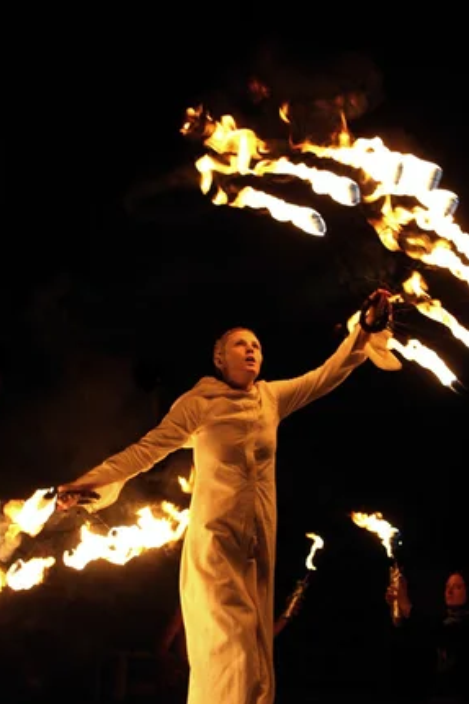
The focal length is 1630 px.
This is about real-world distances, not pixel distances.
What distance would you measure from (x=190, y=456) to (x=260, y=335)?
5.51ft

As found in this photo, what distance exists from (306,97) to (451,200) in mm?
1410

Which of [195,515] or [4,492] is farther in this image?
[4,492]

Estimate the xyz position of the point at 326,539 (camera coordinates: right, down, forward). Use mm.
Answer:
(999, 2050, 17696)

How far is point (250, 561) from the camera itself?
8.02m

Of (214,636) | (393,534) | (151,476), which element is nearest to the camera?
(214,636)

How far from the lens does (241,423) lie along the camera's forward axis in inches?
323

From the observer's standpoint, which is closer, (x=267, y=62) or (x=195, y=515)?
(x=195, y=515)

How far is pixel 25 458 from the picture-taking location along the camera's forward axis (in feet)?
54.2

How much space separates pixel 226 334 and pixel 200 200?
6633mm

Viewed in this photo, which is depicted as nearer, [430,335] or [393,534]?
[430,335]

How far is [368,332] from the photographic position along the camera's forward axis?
8.26 meters

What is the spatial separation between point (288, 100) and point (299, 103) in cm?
28

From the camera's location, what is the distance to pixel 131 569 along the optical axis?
16524 mm

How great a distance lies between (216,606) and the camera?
7.88 m

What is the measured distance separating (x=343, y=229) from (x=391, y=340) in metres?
3.71

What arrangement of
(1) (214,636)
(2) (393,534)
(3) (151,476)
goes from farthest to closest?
(3) (151,476), (2) (393,534), (1) (214,636)

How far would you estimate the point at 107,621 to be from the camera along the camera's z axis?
16676 millimetres

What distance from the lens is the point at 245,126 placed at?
31.8 ft

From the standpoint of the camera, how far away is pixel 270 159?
887 cm

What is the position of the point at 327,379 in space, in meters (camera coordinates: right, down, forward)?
(0.48, 0.14, 8.43)

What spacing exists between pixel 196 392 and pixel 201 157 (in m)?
1.43

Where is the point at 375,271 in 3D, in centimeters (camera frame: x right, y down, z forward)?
(93, -53, 1075)
